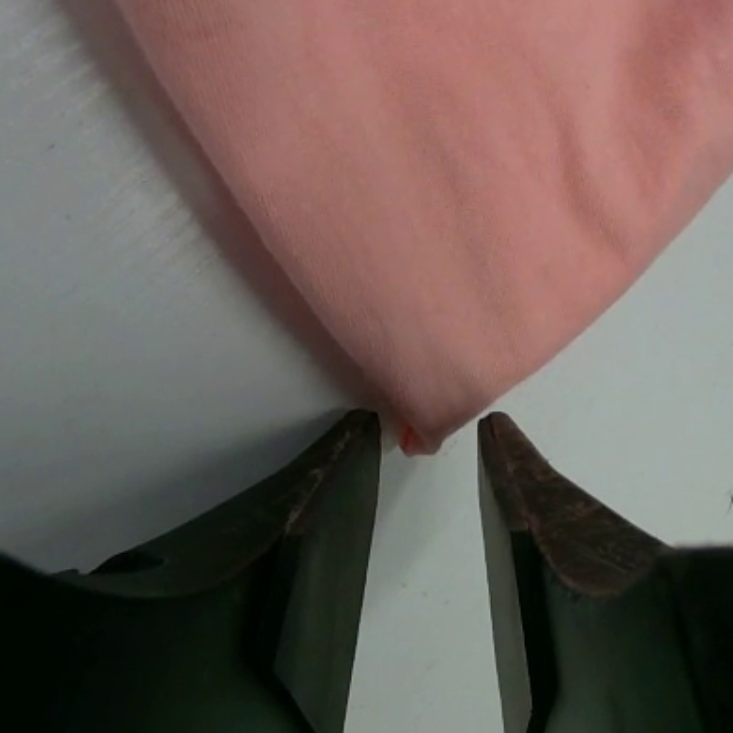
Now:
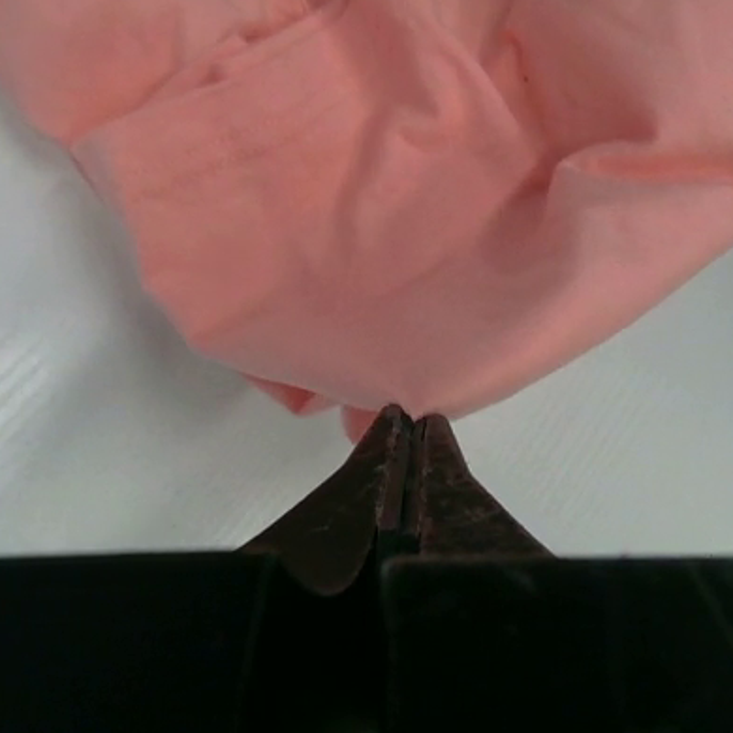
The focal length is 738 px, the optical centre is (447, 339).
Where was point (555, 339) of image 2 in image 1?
moved
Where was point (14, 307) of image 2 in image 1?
out of view
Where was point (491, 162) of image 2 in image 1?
out of view
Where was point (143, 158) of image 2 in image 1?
out of view
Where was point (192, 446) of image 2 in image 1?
out of view
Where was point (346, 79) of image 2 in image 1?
out of view
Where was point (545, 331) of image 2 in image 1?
moved
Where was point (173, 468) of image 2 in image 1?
out of view
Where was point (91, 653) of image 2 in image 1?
on the gripper
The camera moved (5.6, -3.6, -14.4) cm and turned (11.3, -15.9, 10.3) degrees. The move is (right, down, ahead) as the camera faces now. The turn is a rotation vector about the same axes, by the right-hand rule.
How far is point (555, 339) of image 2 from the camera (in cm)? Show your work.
Match in image 1: it moved, so can't triangulate
Estimated depth: about 16.9 cm
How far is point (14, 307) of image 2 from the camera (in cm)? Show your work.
Match in image 1: out of view, so can't triangulate
Estimated depth: about 23.0 cm
